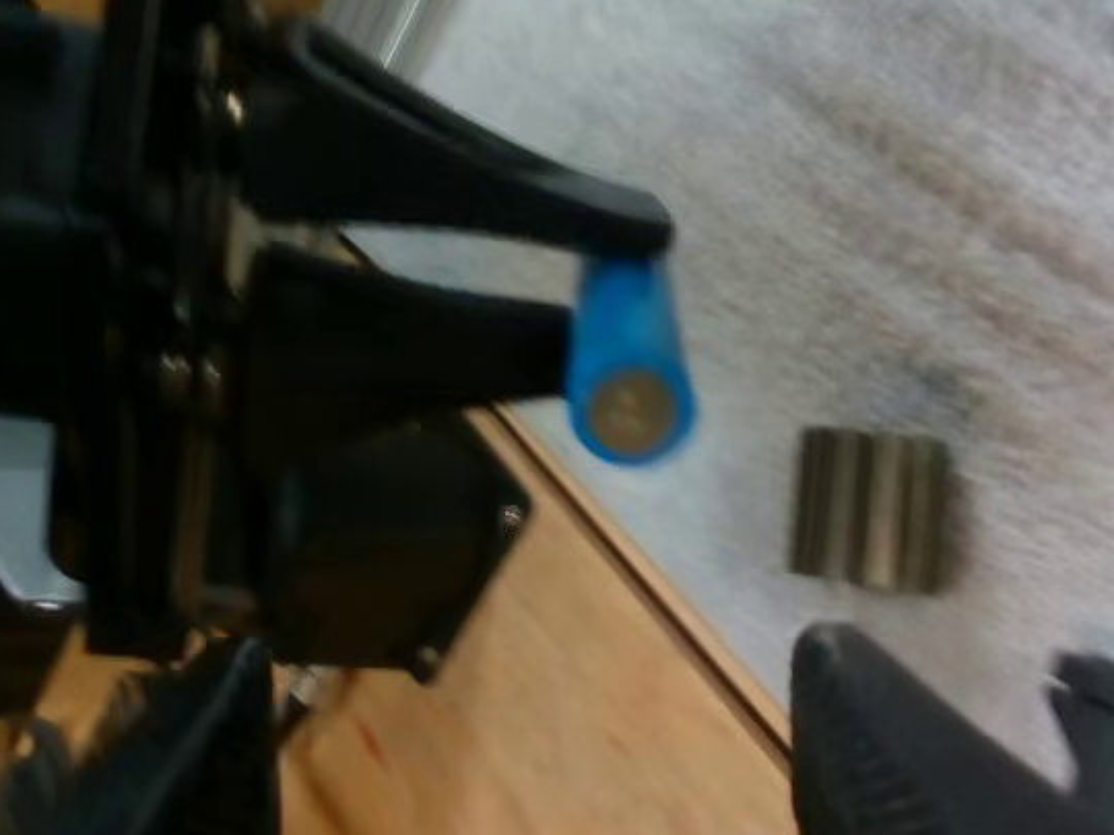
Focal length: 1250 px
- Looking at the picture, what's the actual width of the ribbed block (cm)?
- 4.3 cm
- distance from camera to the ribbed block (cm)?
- 33.0 cm
